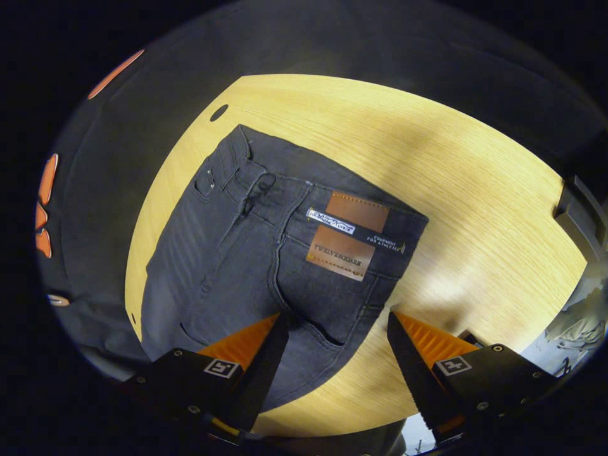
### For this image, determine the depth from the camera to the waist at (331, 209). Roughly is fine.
It's 15 cm away.

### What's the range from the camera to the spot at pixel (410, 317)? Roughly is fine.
The camera is 11 cm from the spot at pixel (410, 317).

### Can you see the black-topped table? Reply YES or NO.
NO

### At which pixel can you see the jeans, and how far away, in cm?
(242, 266), 18 cm

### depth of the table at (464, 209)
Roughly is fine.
The camera is 12 cm from the table at (464, 209).

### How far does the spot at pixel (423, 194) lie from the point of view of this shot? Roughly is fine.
Close to 14 cm.

